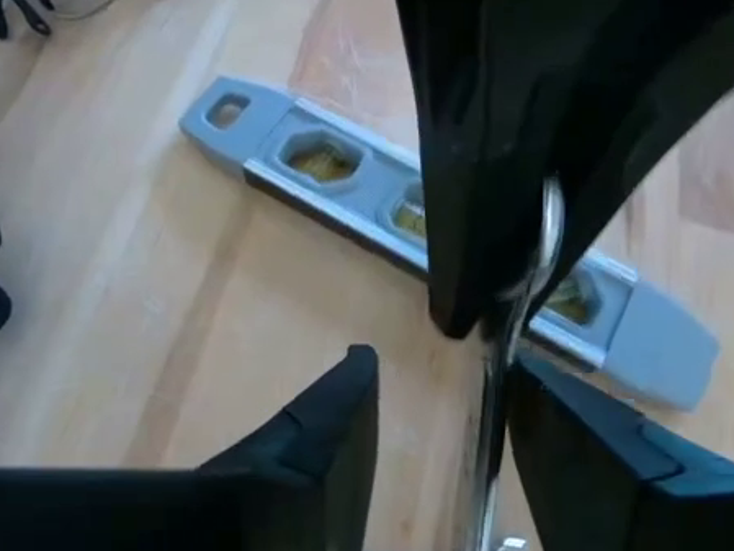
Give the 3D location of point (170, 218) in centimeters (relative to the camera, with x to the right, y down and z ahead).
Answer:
(-7.9, -2.3, 21.5)

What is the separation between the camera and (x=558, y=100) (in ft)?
0.260

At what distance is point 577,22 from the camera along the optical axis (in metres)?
0.073

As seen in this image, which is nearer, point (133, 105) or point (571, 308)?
point (571, 308)

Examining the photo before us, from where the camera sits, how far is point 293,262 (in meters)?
0.210

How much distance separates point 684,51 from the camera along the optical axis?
2.96 inches

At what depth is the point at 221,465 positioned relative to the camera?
6.2 cm

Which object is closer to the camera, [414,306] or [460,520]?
[460,520]

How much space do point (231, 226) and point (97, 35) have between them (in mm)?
122

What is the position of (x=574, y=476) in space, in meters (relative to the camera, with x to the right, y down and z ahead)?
(0.028, 0.027, 0.070)

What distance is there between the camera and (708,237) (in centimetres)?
22.3

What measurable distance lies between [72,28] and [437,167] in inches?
9.25

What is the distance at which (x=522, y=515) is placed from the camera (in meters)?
0.178

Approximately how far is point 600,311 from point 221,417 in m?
0.142

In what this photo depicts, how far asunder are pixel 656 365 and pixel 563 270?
0.114 metres

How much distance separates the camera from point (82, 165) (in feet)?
0.728

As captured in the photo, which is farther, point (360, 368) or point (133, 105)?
point (133, 105)
